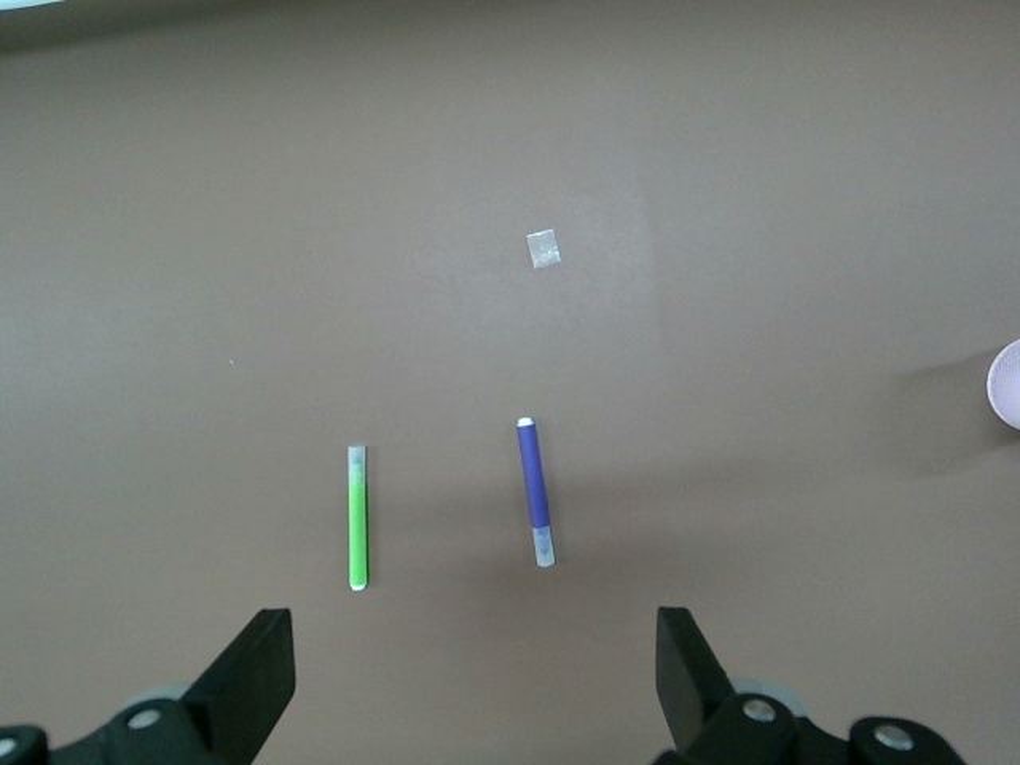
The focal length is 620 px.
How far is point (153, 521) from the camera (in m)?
0.58
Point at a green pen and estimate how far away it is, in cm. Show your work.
Position in the image: (356, 453)
Edge pixels: (357, 446), (359, 590)
Size in the image = √((359 - 357)² + (590 - 446)²) = 144 px
True size ≈ 13.0 cm
Depth = focal length · true size / size in the image = 620 · 13.0 / 144 = 56.0 cm
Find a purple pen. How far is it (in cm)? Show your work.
Position in the image: (526, 426)
Edge pixels: (525, 417), (547, 566)
Size in the image = √((547 - 525)² + (566 - 417)²) = 151 px
True size ≈ 13.3 cm
Depth = focal length · true size / size in the image = 620 · 13.3 / 151 = 54.6 cm
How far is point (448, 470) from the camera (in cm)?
55.4
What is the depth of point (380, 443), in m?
0.56
